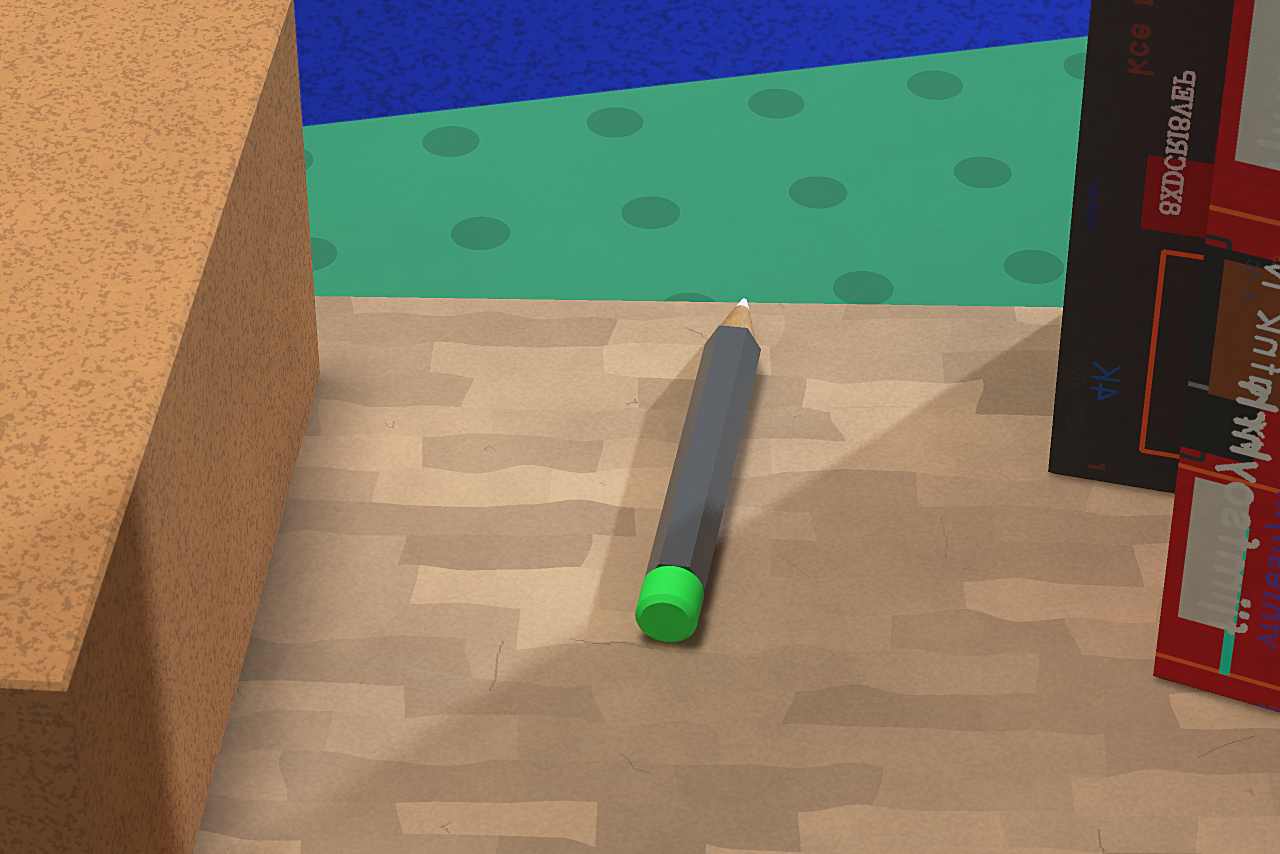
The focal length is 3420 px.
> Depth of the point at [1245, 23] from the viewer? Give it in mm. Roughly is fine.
471 mm
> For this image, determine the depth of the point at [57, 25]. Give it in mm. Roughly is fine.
553 mm
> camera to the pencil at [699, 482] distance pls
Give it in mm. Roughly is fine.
570 mm
